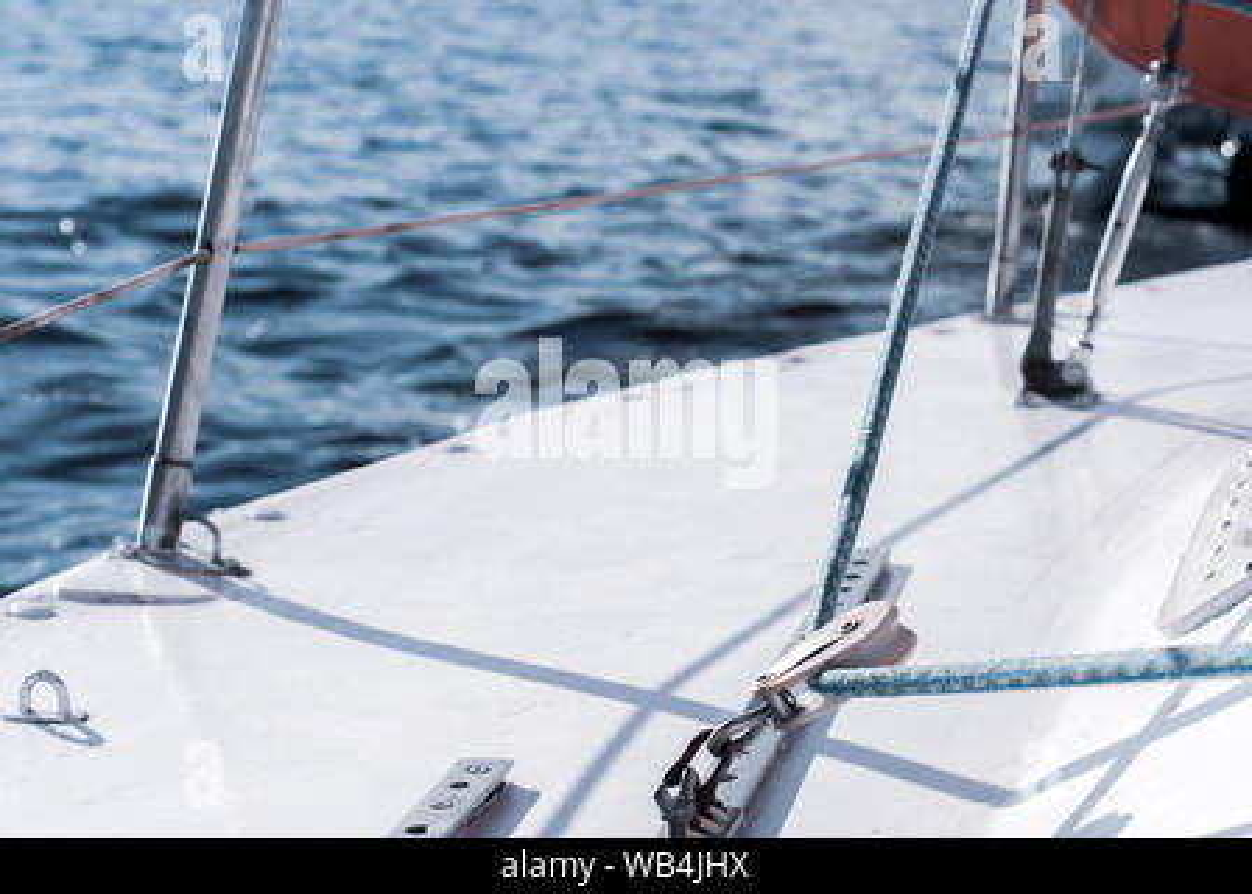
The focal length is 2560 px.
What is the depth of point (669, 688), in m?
1.661
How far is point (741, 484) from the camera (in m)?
2.066
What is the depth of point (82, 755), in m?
1.571
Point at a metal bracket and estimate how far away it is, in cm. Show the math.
Pixel: (183, 557)
Opposite edges: (113, 548), (250, 571)
Size in pixels = √((250 − 113)² + (571 − 548)²) = 139 px
Actual size ≈ 10.0 cm
Depth = focal length × actual size / size in pixels = 2560 × 10.0 / 139 = 184.2 cm
